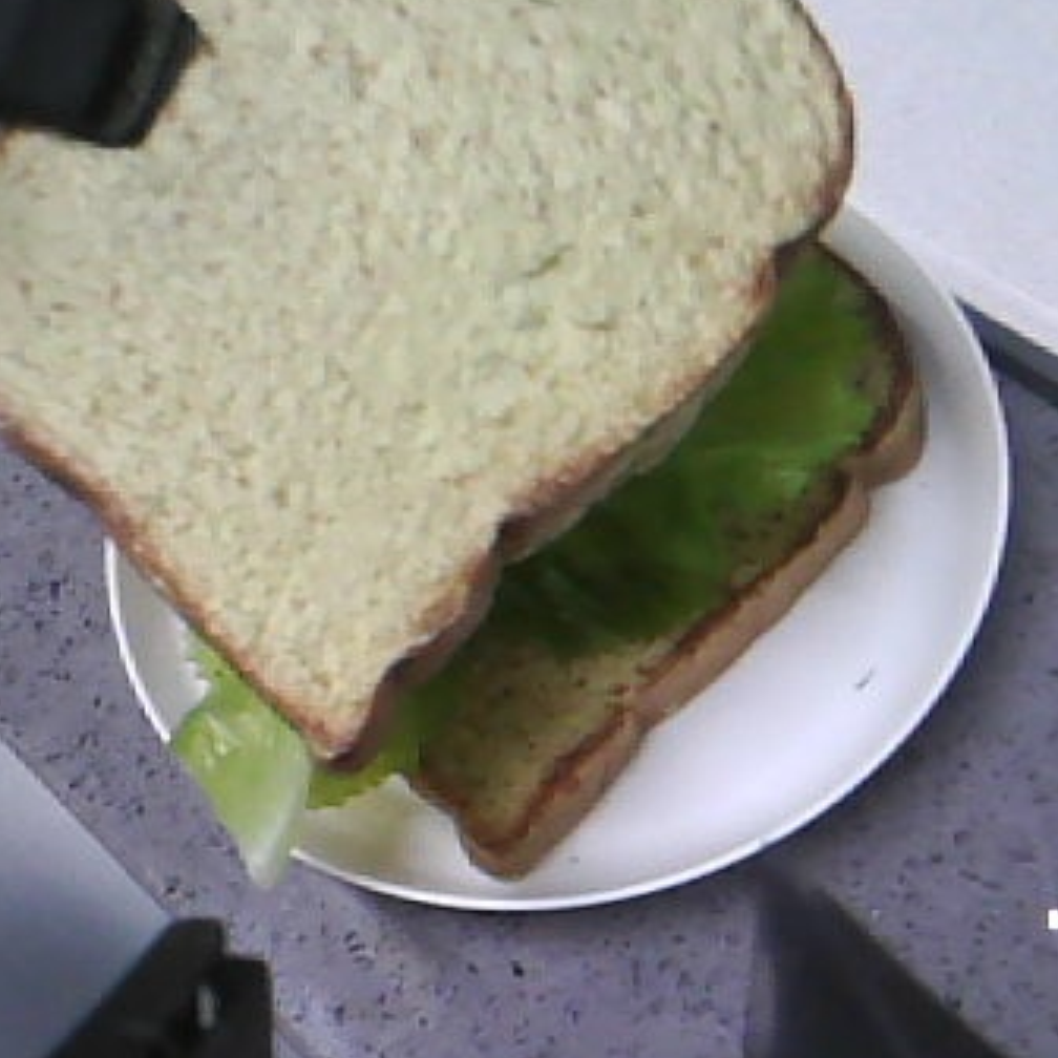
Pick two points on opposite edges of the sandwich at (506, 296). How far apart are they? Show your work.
Actual size: about 13.7 cm
Opposite edges: (128, 554), (836, 72)
Apparent size = sqrt((836 - 128)^2 + (554 - 72)^2) = 856 px
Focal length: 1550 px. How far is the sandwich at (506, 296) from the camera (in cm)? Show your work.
Distance from the camera = focal length * actual size / apparent size = 1550 * 13.7 / 856 = 24.8 cm
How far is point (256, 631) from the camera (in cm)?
25.0
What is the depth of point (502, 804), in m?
0.28
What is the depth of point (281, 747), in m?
0.27
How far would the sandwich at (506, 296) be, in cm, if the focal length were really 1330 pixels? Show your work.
Distance from the camera = focal length * actual size / apparent size = 1330 * 13.7 / 856 = 21.3 cm
